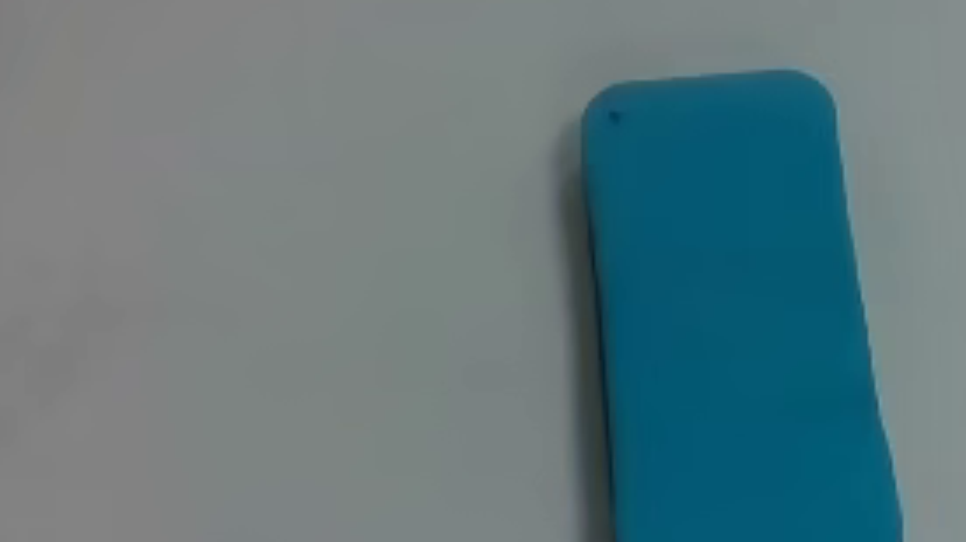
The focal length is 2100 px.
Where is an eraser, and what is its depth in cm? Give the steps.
Location: (733, 344)
Edge pixels: (598, 361), (867, 335)
Span in pixels = √((867 - 598)² + (361 - 335)²) = 270 px
Physical span ≈ 5.5 cm
Depth = focal length × physical span / span in pixels = 2100 × 5.5 / 270 = 42.8 cm
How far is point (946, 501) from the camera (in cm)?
42.9
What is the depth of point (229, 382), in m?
0.437
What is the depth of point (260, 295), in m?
0.449
